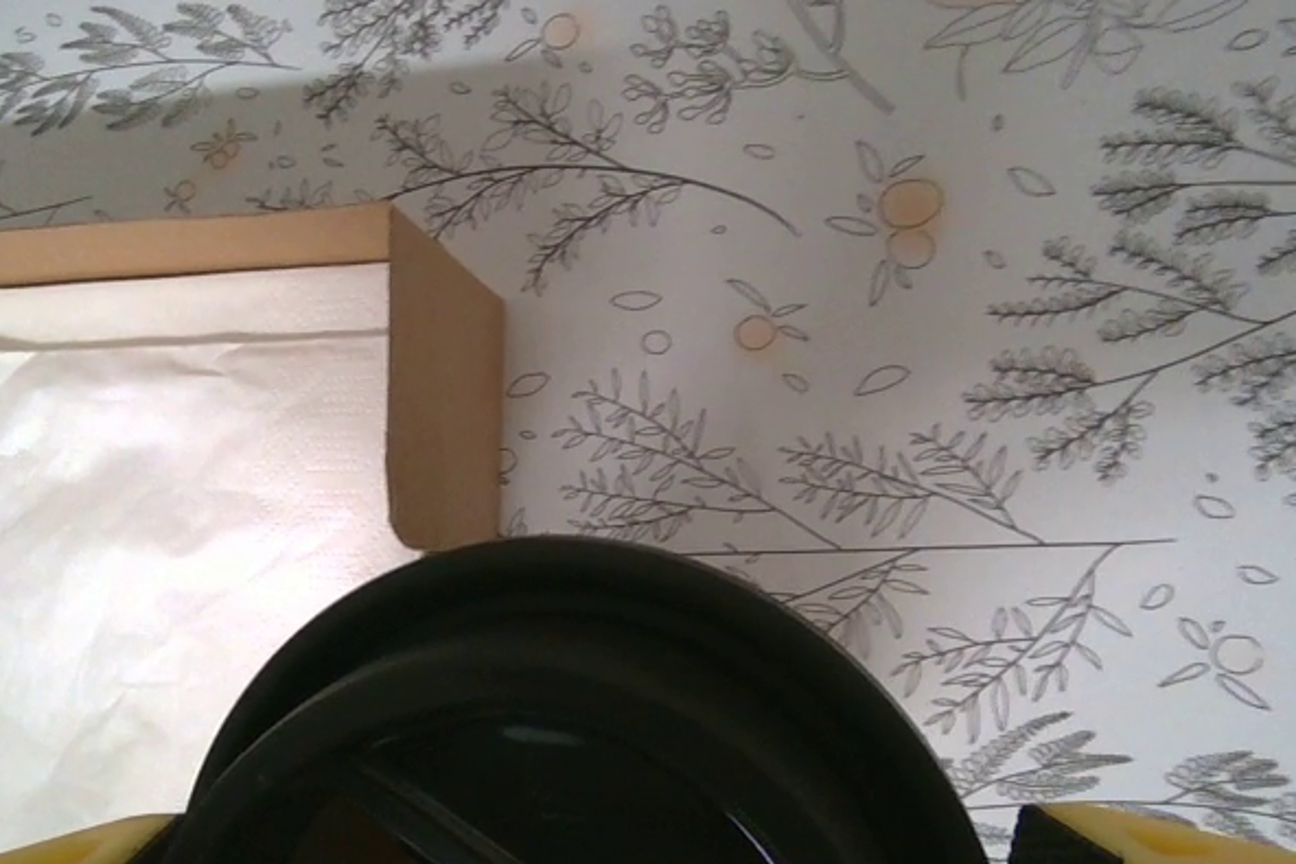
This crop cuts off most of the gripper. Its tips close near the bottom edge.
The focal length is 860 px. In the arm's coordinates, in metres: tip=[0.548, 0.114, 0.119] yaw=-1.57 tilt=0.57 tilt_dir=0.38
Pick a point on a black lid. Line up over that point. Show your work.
Black lid: at (554, 797)
Where the gripper would land: (612, 849)
Gap right in the image ≈ 0.000 m
Gap up in the image ≈ 0.010 m
Image right, in the arm's axes = (cos(yaw), sin(yaw)) = (cos(-1.57), sin(-1.57)) = (0.001, -1.000)
Image up, in the arm's axes = (-sin(yaw), cos(yaw)) = (1.000, 0.001)
Move = gap right · image right + gap up · image up = 0.000 · (0.001, -1.000) + 0.010 · (1.000, 0.001) = (0.010, 0.000) m
Target = tip + move = (0.548, 0.114) + (0.010, 0.000) = (0.558, 0.114) m
Length of the move = √(0.010² + 0.000²) = 0.010 m
Lined up before the move (within 0.02 m)? 0.010 < 0.02, so yes
